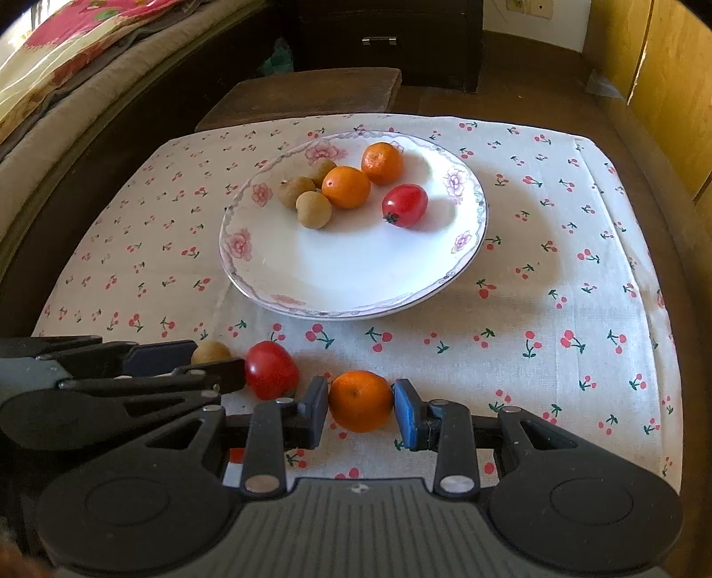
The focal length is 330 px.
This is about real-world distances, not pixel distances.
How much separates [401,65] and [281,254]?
84.8cm

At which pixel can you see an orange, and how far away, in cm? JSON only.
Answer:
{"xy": [360, 401], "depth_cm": 13.2}

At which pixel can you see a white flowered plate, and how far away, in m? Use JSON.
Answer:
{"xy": [249, 266], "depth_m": 0.214}

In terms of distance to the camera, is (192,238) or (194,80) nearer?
(192,238)

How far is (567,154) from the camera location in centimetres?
26.2

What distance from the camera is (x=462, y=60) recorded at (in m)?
0.692

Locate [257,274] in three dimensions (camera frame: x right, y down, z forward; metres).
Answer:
(-0.067, -0.023, 0.211)

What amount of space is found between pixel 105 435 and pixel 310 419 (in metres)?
0.066

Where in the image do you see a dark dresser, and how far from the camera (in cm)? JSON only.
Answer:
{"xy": [387, 26], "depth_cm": 64.1}

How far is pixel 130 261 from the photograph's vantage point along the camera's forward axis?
0.264m

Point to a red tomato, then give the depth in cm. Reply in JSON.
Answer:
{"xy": [271, 370], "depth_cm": 16.9}

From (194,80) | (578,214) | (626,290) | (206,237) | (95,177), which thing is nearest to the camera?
(626,290)

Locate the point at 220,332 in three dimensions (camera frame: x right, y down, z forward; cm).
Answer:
(-9.6, 1.6, 21.7)

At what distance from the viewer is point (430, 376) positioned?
0.606ft

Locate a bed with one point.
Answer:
(66, 89)

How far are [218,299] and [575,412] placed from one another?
252mm

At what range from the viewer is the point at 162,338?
219 millimetres

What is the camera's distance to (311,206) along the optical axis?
0.227 metres

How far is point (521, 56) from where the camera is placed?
0.849 meters

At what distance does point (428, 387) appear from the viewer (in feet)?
0.597

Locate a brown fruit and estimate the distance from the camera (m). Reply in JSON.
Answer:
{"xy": [210, 351], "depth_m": 0.181}

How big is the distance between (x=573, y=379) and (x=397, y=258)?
0.459ft

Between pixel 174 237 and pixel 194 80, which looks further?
pixel 194 80
